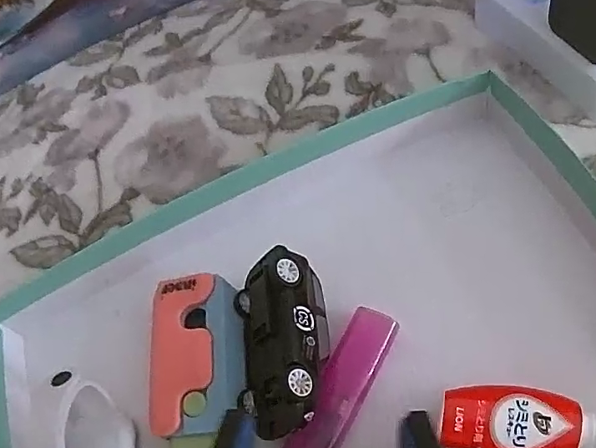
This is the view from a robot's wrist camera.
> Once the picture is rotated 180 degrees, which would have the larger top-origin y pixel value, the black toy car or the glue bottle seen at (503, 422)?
the black toy car
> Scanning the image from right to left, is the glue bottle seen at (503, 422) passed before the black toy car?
yes
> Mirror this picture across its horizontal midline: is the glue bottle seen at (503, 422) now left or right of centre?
right
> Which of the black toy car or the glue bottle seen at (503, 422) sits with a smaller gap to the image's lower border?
the glue bottle
